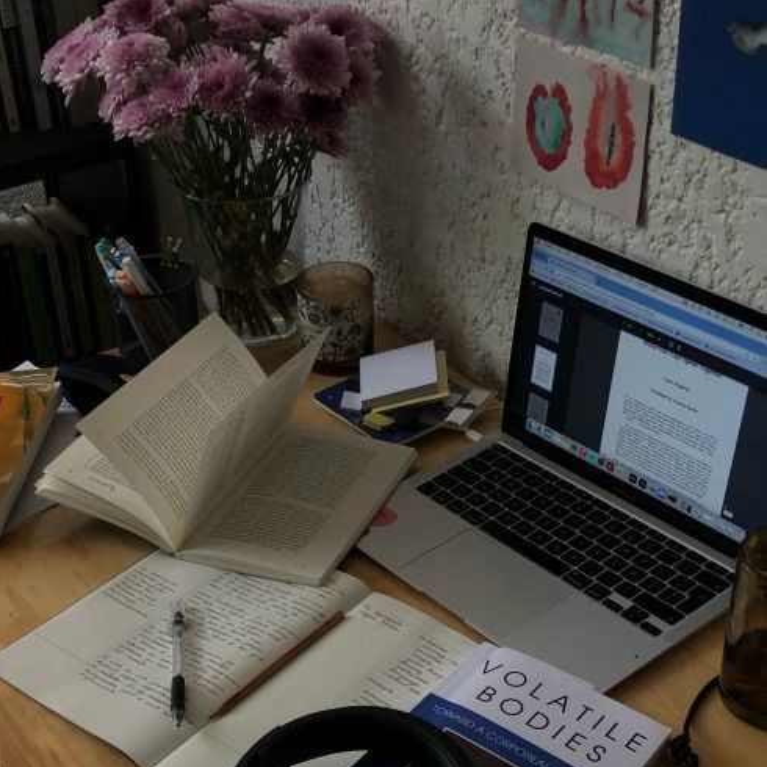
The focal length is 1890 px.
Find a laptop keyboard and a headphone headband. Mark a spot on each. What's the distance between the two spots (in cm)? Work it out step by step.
Laptop keyboard: pixel (578, 537), depth ≈ 137.9 cm
Headphone headband: pixel (348, 741), depth ≈ 117.6 cm
Difference across the image ≈ 20.9 cm
Depth difference = 137.9 - 117.6 = 20.3 cm
Straight-line distance = √(difference across the image² + depth difference²) = √(20.9² + 20.3²) = 29.1 cm
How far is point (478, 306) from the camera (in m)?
1.582
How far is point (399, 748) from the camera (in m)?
1.172
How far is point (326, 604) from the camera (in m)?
1.332
